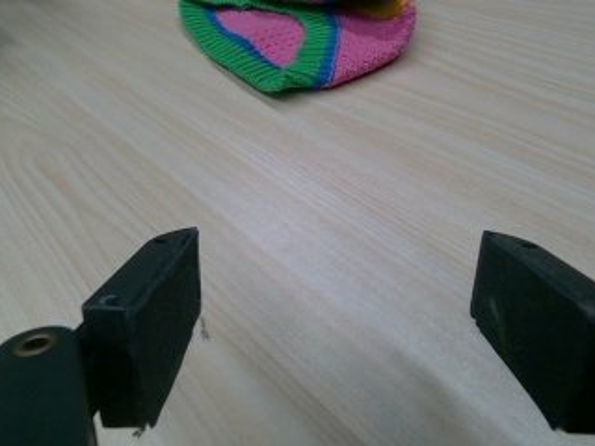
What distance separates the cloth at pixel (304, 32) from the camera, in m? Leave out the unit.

0.246

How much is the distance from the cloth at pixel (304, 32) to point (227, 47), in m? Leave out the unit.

0.047

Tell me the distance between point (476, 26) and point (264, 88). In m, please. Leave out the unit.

0.133

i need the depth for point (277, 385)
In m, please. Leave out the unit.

0.123

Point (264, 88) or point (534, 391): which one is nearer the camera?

point (534, 391)

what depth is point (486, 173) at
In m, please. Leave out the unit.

0.166

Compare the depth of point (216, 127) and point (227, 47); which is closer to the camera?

point (216, 127)

